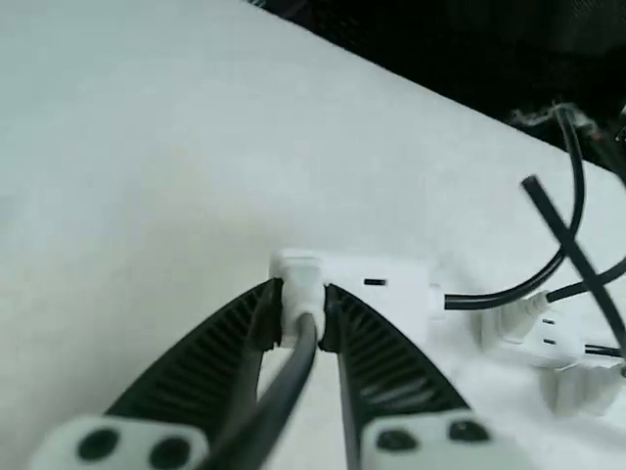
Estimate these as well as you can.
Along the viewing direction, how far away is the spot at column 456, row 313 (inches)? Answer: 10.8 in
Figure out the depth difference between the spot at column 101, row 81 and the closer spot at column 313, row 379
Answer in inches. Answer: 4.4 in
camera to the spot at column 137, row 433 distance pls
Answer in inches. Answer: 2.9 in
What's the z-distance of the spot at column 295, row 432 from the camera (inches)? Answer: 9.2 in
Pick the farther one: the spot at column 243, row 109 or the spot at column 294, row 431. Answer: the spot at column 243, row 109
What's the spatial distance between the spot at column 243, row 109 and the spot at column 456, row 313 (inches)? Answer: 8.6 in
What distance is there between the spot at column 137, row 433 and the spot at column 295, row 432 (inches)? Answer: 7.0 in
